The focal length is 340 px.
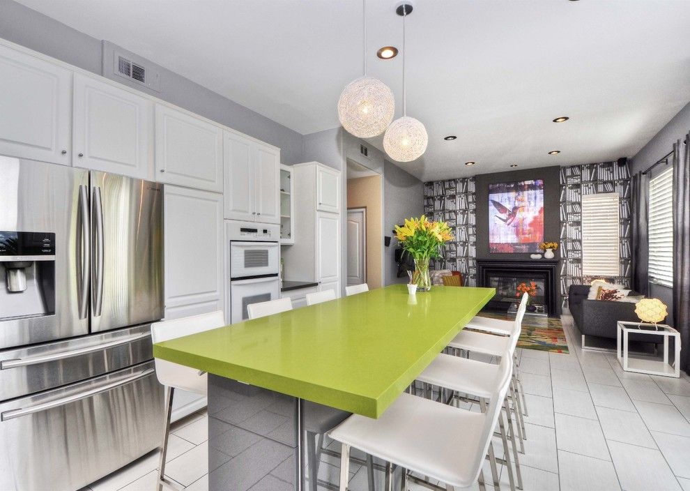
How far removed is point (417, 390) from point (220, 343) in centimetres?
219

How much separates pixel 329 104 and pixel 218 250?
1.98 meters

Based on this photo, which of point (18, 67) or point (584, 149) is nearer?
point (18, 67)

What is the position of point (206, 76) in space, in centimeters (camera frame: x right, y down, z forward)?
(-122, -149, 302)

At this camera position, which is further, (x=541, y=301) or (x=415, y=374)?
(x=541, y=301)

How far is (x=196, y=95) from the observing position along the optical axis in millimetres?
3150

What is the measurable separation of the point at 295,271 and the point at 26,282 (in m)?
2.56

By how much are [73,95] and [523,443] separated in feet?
11.1

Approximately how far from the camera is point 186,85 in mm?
3062

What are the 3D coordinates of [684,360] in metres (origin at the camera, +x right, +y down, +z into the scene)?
(3.38, 1.15, 3.40)

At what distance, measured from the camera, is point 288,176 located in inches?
155

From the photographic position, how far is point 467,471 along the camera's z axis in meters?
0.91

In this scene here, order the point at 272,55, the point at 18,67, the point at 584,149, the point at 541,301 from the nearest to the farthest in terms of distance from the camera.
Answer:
the point at 18,67 < the point at 272,55 < the point at 584,149 < the point at 541,301

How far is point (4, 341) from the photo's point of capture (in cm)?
158

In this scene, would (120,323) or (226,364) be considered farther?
(120,323)

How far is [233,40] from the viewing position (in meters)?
2.52

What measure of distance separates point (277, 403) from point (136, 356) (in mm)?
1471

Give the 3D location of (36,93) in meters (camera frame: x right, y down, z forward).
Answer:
(-1.59, -0.78, 1.76)

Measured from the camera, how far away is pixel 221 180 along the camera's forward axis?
110 inches

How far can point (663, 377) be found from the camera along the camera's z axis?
10.5 ft

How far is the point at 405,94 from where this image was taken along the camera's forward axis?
3393mm

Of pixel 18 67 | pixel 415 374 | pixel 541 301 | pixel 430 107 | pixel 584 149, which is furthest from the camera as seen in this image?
pixel 541 301

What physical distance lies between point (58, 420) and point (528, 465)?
8.36 feet
